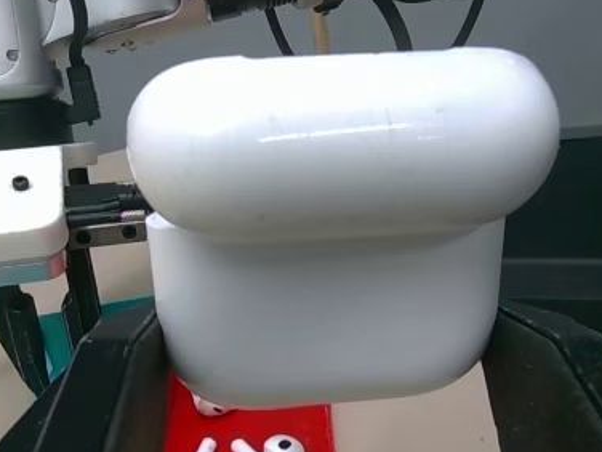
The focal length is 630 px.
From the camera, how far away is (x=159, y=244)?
8.3 cm

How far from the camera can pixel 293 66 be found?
0.238ft

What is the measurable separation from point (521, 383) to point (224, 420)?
0.622ft

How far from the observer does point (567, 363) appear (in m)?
0.073

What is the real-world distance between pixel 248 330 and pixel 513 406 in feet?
0.122

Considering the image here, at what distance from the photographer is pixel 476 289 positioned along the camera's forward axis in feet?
0.279

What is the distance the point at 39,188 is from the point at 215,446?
11.6 cm

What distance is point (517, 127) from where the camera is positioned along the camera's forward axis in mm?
71

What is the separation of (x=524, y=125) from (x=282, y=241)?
31 mm

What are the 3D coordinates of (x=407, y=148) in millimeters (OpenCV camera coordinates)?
(11, -8, 70)

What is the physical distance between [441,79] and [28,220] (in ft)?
0.552

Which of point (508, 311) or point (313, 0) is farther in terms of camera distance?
point (313, 0)

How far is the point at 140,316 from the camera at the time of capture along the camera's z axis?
0.088 meters

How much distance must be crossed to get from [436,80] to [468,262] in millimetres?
25

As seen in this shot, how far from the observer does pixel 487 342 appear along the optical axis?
0.294 ft

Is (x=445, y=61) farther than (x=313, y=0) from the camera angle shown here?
No

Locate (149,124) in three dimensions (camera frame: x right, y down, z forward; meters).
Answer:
(-0.017, -0.011, 0.070)

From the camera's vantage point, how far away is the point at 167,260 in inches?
3.27

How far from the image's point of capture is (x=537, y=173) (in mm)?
74

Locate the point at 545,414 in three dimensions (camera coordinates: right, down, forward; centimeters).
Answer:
(3.0, 2.3, 7.6)

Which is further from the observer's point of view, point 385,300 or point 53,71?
point 53,71
